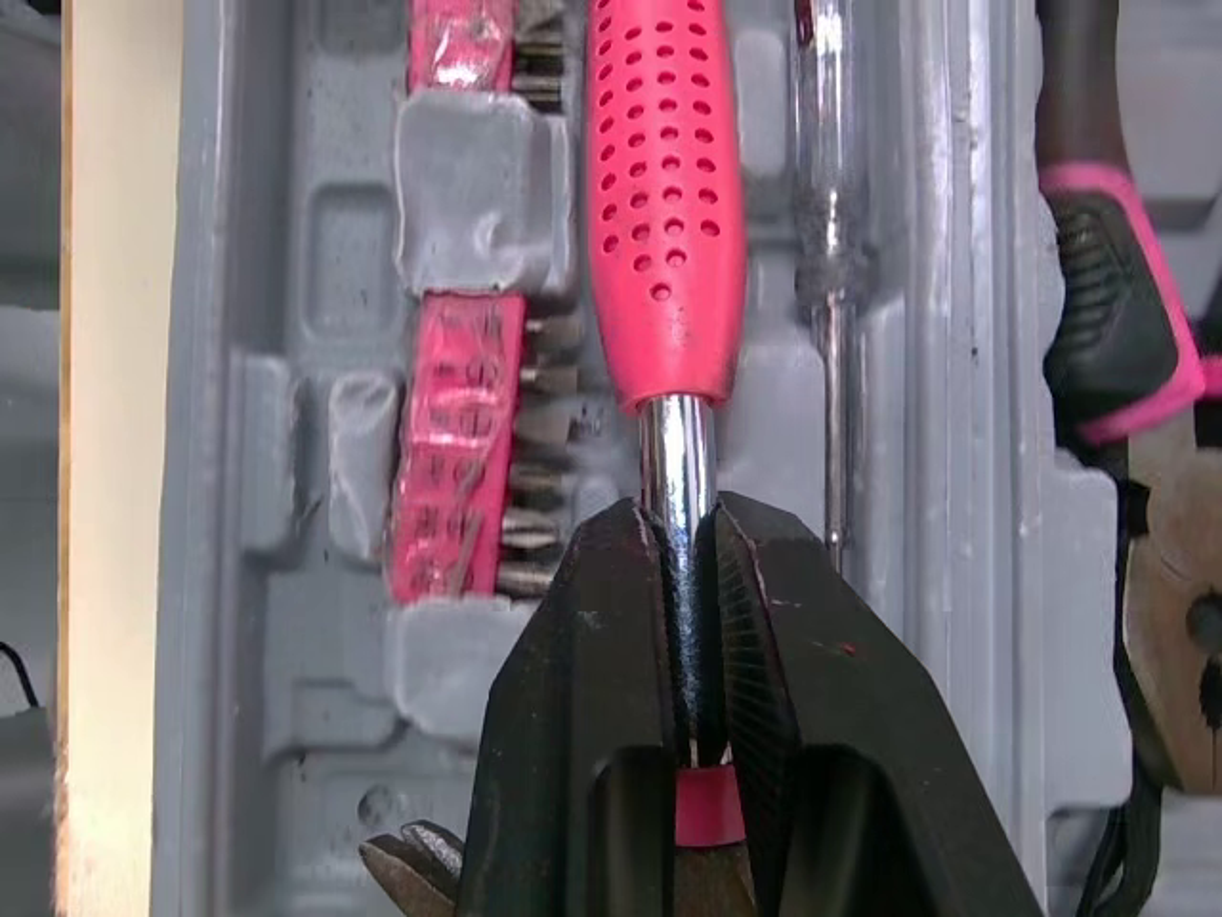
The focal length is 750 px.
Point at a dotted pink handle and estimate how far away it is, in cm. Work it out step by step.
Pixel: (669, 230)
Edges: (591, 205), (742, 200)
Apparent span = sqrt((742 - 591)**2 + (205 - 200)**2) = 151 px
True span ~ 2.2 cm
Depth = focal length * true span / apparent span = 750 * 2.2 / 151 = 10.9 cm
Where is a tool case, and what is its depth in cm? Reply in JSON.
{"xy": [319, 705], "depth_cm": 11.4}
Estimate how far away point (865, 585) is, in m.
0.11
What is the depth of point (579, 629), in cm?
6.8
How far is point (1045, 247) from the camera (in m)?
0.12
